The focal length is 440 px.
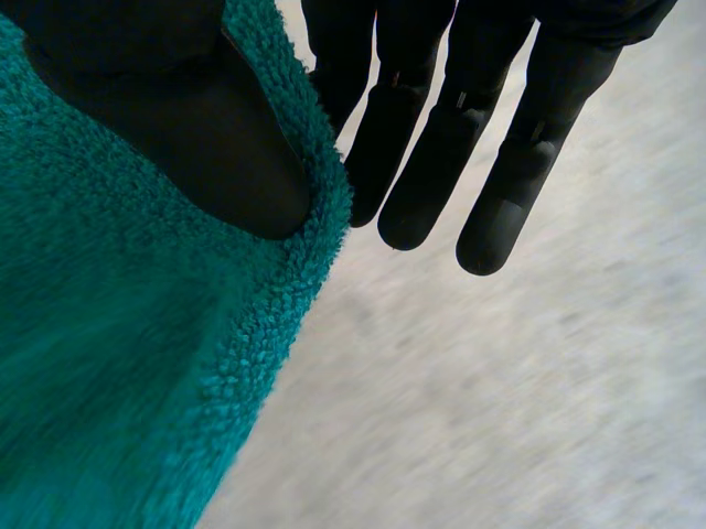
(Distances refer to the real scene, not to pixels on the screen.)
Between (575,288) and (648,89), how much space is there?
0.427 m

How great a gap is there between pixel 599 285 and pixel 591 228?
0.303 ft

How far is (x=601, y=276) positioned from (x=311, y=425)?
1.616 feet

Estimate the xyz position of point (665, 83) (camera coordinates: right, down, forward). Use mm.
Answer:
(586, -330, 797)

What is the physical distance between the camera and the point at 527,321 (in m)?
0.622

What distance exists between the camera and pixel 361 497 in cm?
51.7

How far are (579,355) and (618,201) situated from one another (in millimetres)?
272

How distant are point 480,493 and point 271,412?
0.943 feet

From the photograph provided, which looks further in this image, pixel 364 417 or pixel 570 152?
pixel 570 152

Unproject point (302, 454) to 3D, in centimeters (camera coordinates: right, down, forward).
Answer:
(-5.5, 22.9, 51.2)

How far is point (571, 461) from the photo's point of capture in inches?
23.31

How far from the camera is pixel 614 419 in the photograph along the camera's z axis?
622mm

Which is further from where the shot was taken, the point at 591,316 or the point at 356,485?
the point at 591,316

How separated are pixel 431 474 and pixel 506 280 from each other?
0.283 metres

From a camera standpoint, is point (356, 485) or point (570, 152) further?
point (570, 152)

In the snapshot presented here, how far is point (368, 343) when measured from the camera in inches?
22.02

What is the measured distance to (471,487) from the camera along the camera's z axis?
55.1cm

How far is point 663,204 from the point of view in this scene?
2.402ft

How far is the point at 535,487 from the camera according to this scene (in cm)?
57.1

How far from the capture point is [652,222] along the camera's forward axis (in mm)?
718

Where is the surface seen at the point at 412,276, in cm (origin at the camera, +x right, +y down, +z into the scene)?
(8.5, 2.1, 59.3)
